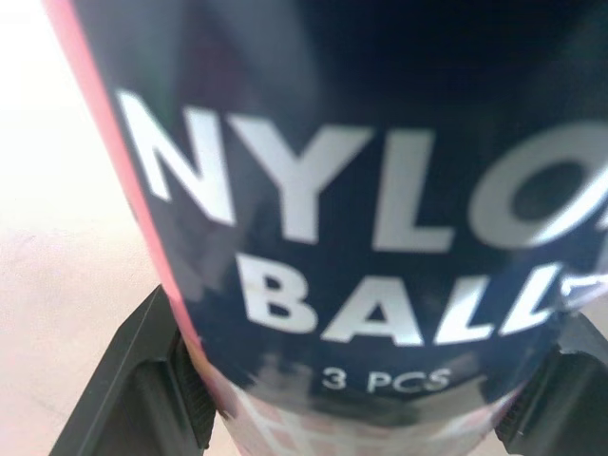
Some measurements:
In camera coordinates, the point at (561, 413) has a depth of 6.1 cm.
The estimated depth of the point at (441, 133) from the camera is 3.8 cm.
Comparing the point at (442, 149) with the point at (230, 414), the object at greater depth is the point at (230, 414).
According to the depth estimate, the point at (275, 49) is 3.5 cm from the camera.
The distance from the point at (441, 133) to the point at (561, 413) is 5.4 cm.
